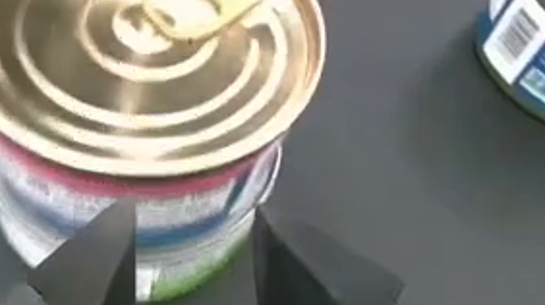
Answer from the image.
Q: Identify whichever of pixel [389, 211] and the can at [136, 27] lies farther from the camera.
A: That would be pixel [389, 211].
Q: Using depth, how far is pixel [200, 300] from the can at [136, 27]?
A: It comes to 8.4 cm.
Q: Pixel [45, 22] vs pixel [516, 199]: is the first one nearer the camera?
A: yes
